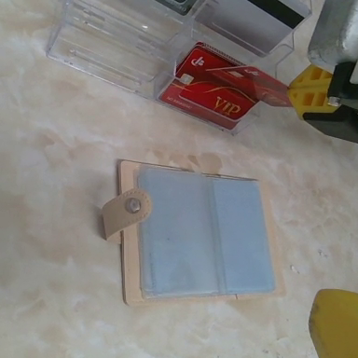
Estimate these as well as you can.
Input: Depth check: which is nearer the camera, the surface at (181, 75) or the surface at (89, 237)? Answer in a sentence.
Output: Of the surface at (181, 75) and the surface at (89, 237), nearest the camera position is the surface at (89, 237).
Input: I want to know how far the card holder seen at (198, 228) is from the surface at (114, 356). Answer in a sentence.
Output: A string stretched from the card holder seen at (198, 228) to the surface at (114, 356) would measure 4.4 in.
Input: Camera-wise, the surface at (211, 261) or the surface at (325, 42), which is closer? Answer in a sentence.
Output: In this photo, of the surface at (211, 261) and the surface at (325, 42), the one closer to the camera is the surface at (325, 42).
Input: What is the depth value of the red card seen at (258, 85)? Answer in a sentence.
Output: The z-distance from the camera to the red card seen at (258, 85) is 12.9 in.
Input: Which is more close to camera, the surface at (114, 356) or the card holder seen at (198, 228)? Answer in a sentence.
Output: Between the card holder seen at (198, 228) and the surface at (114, 356), the nearer to the camera turns out to be the surface at (114, 356).
